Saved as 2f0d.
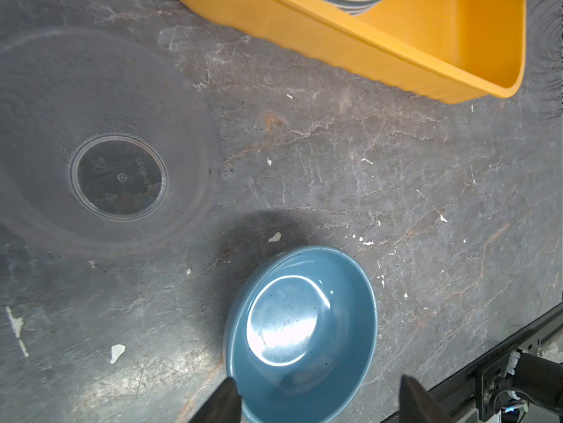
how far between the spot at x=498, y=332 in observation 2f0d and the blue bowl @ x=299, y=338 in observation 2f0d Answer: Looks like 35.6 centimeters.
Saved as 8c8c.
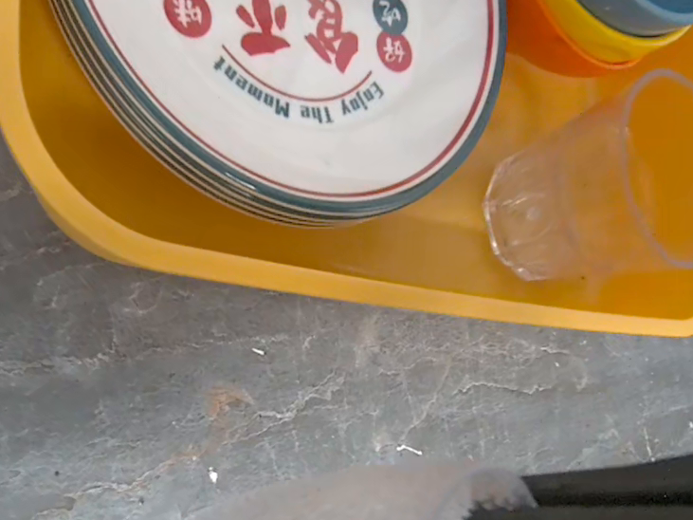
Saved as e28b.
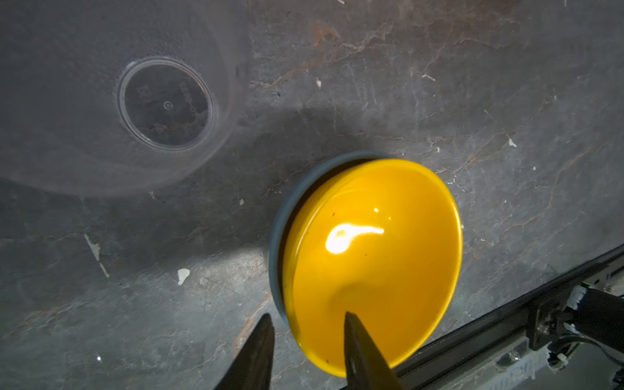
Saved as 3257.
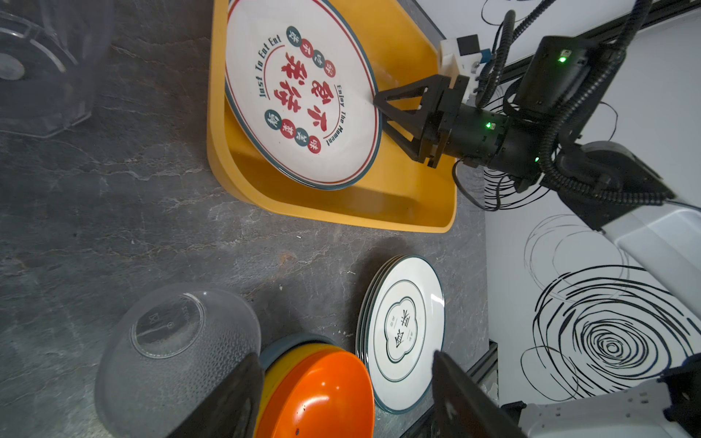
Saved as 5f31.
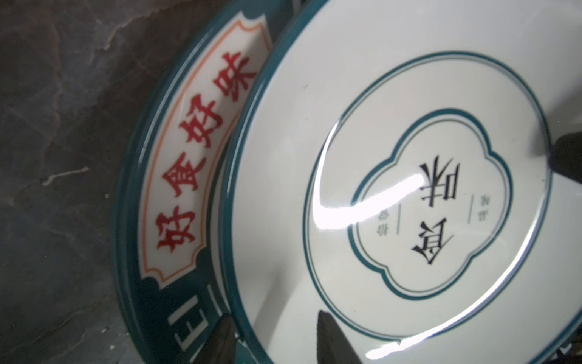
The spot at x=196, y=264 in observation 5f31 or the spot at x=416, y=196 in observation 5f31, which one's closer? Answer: The spot at x=196, y=264 in observation 5f31 sits closer.
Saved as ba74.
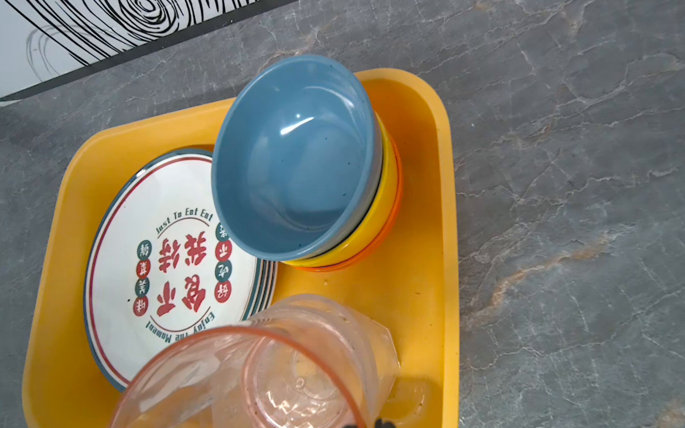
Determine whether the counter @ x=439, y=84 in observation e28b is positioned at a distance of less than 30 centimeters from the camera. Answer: Yes.
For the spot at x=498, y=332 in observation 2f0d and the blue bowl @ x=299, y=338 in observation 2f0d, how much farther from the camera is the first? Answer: 15.1 centimeters behind.
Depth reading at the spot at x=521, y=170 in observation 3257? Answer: Around 27.8 centimeters.
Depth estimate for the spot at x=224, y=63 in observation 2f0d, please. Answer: The camera is 20.6 centimeters from the spot at x=224, y=63 in observation 2f0d.
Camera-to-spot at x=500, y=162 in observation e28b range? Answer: I'd say 23.3 centimeters.
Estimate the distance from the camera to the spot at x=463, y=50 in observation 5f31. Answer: 10.5 centimeters, roughly.
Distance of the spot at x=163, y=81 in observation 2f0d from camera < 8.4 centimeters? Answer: No.
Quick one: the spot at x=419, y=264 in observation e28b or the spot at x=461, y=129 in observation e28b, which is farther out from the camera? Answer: Farther: the spot at x=461, y=129 in observation e28b
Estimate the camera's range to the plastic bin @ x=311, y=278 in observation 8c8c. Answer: The camera is 20.9 centimeters from the plastic bin @ x=311, y=278 in observation 8c8c.
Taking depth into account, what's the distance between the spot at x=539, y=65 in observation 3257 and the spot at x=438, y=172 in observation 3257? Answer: Roughly 18.0 centimeters in a straight line.
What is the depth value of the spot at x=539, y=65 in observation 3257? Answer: Roughly 24.2 centimeters from the viewpoint.
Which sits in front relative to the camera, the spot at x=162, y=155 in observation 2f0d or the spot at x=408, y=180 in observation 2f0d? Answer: The spot at x=162, y=155 in observation 2f0d is closer.
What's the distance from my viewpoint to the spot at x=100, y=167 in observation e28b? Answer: Depth: 11.6 centimeters.
